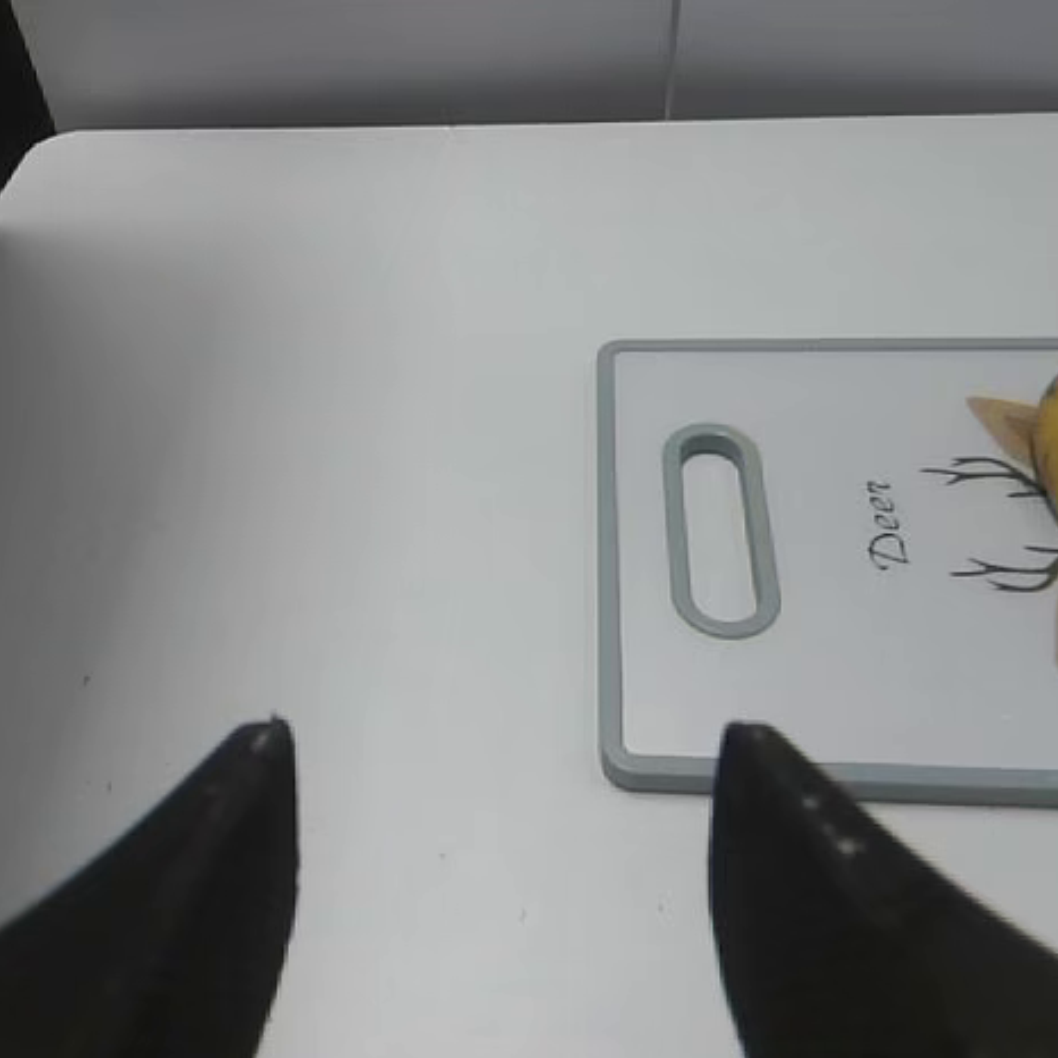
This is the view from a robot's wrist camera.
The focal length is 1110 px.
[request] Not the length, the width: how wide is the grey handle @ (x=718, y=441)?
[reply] About 42 mm.
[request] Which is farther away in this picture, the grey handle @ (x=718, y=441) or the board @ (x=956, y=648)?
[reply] The grey handle is the farther one.
